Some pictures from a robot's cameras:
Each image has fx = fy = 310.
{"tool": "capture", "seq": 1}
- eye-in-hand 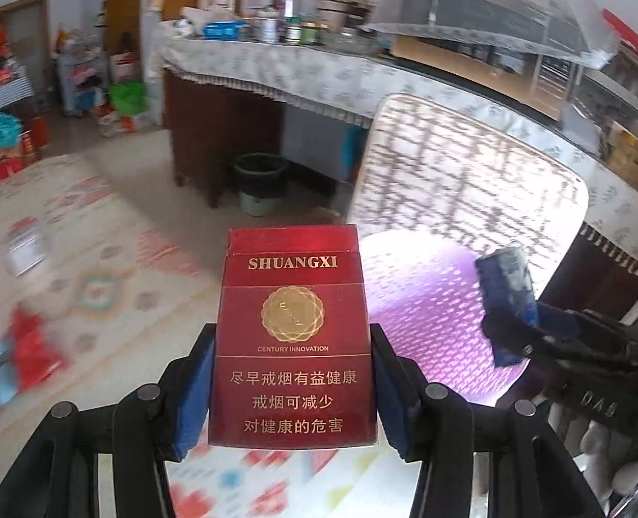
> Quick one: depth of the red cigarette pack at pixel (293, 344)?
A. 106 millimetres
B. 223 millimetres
A. 106 millimetres
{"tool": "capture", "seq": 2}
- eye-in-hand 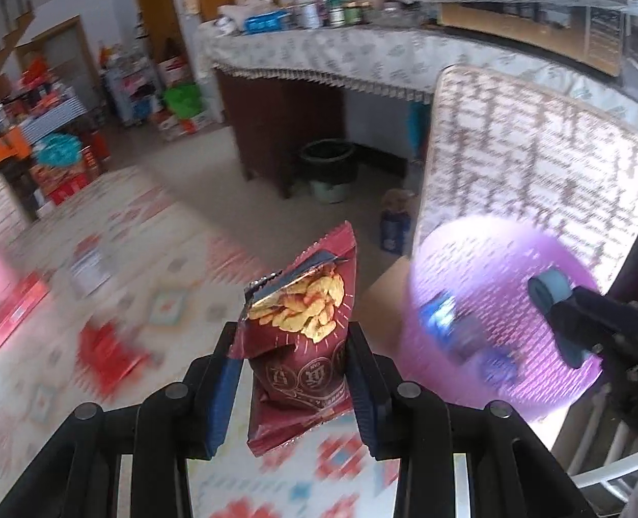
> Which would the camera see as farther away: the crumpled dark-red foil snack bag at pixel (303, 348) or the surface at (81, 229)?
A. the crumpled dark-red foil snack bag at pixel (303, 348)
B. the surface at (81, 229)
B. the surface at (81, 229)
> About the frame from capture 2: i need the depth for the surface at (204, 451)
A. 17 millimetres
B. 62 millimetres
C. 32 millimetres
B. 62 millimetres
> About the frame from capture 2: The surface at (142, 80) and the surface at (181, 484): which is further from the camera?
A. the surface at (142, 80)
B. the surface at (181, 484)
A. the surface at (142, 80)
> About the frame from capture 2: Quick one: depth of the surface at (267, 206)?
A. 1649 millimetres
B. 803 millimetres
A. 1649 millimetres
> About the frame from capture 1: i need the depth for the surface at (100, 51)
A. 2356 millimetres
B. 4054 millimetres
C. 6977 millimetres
A. 2356 millimetres
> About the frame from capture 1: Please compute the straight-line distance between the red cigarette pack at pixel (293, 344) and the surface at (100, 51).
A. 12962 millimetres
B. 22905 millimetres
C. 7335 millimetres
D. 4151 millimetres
D. 4151 millimetres
